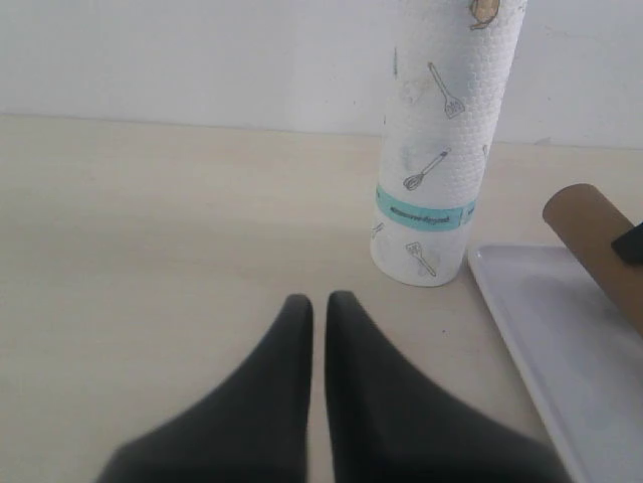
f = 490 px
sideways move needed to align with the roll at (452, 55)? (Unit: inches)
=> Right: 3.2 in.
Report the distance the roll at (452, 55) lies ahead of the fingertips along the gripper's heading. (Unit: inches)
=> 9.0 in.
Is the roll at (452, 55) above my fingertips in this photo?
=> Yes.
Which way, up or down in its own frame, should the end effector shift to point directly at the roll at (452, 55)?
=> Up.
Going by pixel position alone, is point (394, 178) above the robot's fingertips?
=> Yes.
